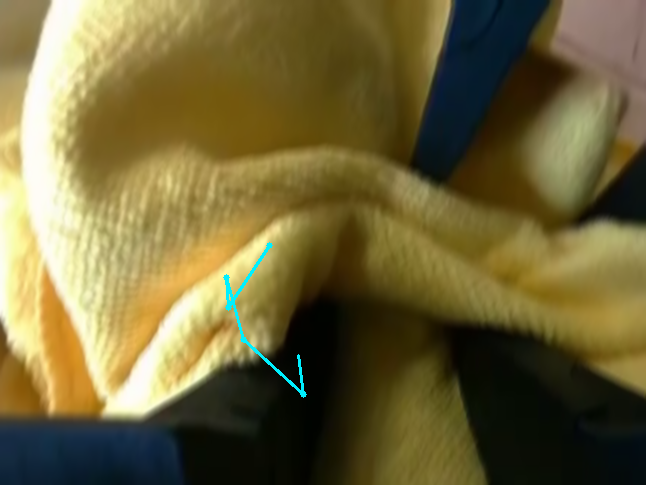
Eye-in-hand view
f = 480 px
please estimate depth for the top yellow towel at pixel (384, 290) I'd say 0.087 m.
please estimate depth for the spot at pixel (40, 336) Somewhere near 0.089 m.
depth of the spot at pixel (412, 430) Looks like 0.089 m.
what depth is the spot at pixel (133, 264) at The camera is 0.078 m from the spot at pixel (133, 264).
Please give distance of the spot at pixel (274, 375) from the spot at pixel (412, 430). ~0.035 m
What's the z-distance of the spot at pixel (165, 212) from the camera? It's 0.076 m away.
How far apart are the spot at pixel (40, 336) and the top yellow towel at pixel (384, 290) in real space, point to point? Close to 0.063 m.
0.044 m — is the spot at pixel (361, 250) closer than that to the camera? no
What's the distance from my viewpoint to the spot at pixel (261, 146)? 0.089 m from the camera.
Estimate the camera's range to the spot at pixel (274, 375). Estimated at 0.069 m.
